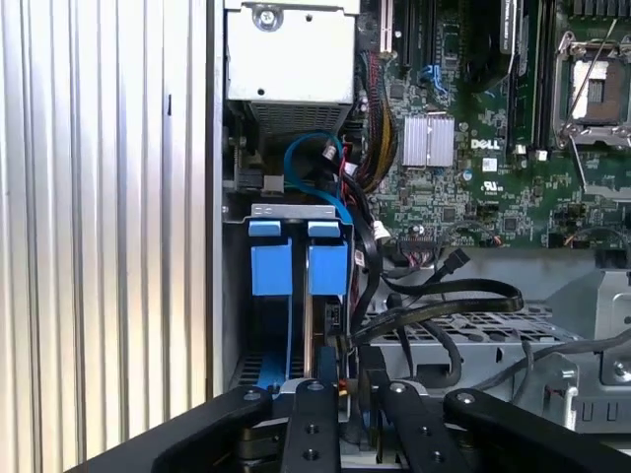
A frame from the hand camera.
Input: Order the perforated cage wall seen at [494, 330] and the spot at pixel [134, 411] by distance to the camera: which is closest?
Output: The perforated cage wall seen at [494, 330]
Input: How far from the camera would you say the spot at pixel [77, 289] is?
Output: About 34.8 cm
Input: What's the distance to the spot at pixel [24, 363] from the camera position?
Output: About 34.8 cm
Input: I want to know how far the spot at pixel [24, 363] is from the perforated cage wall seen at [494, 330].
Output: About 41.0 cm
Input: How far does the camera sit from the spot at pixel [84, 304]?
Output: About 35.0 cm
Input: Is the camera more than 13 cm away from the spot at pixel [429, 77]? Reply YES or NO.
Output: YES
